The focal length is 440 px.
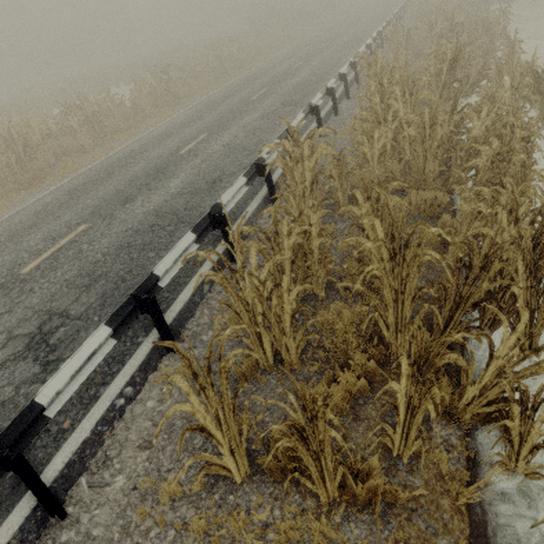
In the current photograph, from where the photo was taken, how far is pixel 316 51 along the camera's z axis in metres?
24.6

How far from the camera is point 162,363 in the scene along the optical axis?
5.67 metres

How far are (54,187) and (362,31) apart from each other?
24.6m

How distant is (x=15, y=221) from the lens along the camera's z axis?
11054mm

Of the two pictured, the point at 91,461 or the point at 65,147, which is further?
the point at 65,147

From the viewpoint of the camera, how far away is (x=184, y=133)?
14.7 metres

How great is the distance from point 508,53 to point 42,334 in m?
14.5

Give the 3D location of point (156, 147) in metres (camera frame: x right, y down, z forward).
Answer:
(-3.68, -4.07, 13.97)

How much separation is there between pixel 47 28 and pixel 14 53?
9.48 meters

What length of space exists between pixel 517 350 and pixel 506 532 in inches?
57.2

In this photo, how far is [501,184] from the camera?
6.45 m

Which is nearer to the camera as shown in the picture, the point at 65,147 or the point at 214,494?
the point at 214,494

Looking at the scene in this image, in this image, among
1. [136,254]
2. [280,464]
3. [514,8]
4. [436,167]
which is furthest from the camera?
[514,8]

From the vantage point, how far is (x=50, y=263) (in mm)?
8341

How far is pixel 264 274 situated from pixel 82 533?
2.72 meters

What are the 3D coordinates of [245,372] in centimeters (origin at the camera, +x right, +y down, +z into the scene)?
(-28, 107, 505)

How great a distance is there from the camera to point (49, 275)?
7.93 meters

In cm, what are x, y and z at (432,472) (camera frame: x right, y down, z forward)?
(136, 166, 388)

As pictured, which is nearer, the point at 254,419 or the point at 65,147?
the point at 254,419

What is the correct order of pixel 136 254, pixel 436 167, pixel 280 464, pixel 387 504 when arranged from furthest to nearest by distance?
pixel 136 254
pixel 436 167
pixel 280 464
pixel 387 504
